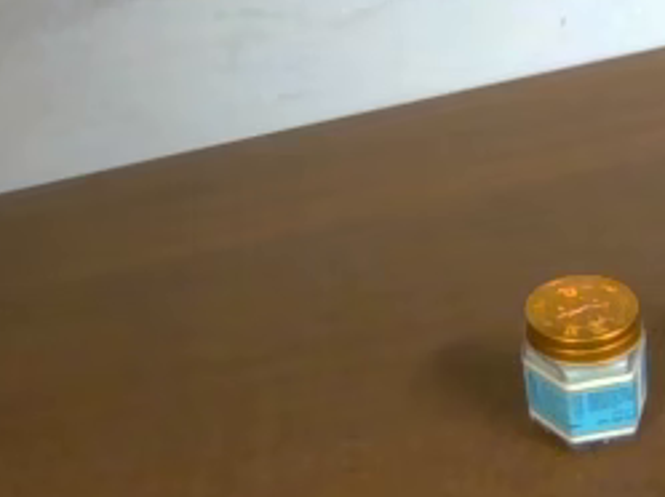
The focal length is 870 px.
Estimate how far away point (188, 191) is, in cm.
58.4
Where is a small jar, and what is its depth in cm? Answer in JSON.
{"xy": [586, 378], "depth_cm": 30.0}
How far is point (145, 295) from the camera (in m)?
0.482
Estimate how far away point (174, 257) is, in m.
0.510
